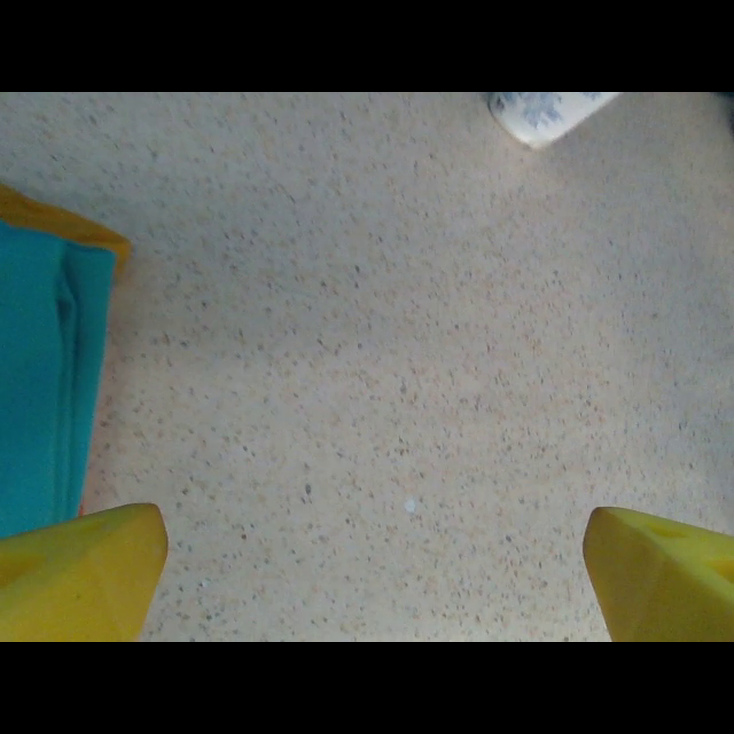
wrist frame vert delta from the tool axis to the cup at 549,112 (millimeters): up: 92
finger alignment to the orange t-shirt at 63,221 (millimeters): left: 157, up: 37
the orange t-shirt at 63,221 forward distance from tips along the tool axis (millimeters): 162
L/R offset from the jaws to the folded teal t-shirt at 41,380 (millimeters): left: 123
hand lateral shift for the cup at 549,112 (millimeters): right: 133
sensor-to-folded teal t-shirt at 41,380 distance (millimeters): 163
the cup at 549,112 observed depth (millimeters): 338
